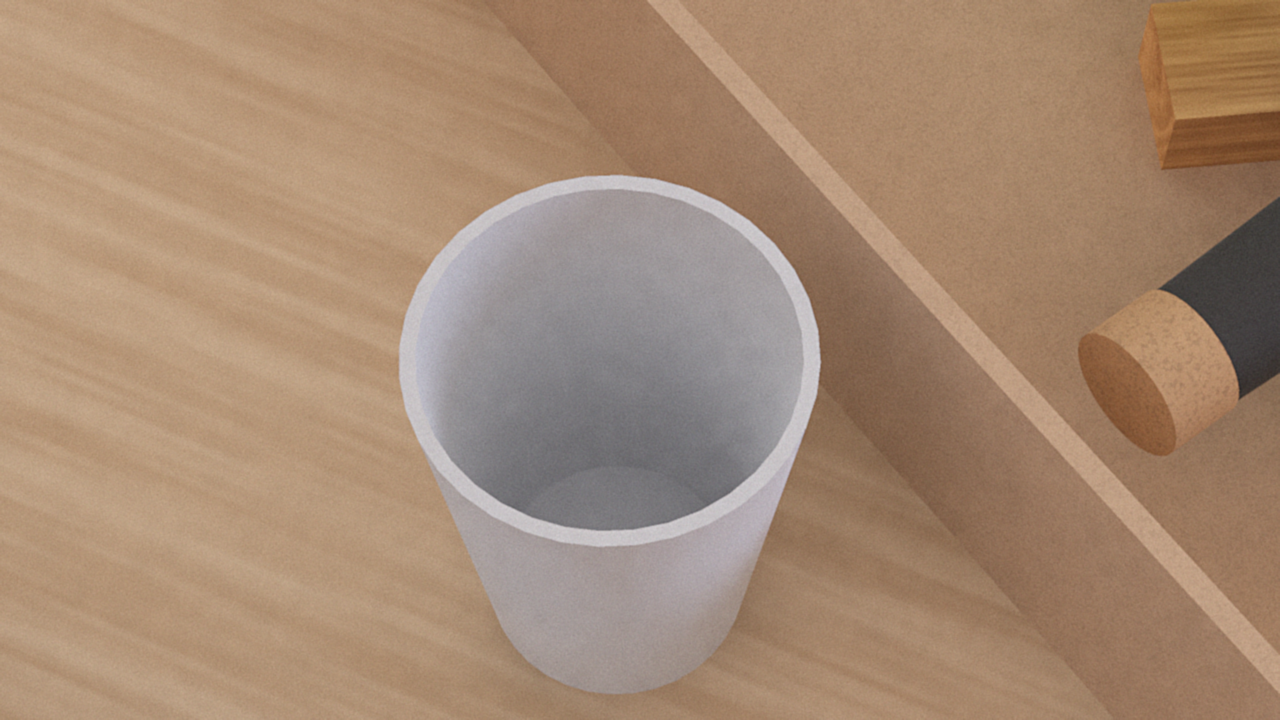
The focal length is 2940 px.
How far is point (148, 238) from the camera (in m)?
0.672
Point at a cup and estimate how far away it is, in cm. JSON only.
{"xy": [611, 417], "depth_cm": 62.3}
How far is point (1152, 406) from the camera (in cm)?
59.7
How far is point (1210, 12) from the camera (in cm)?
67.0
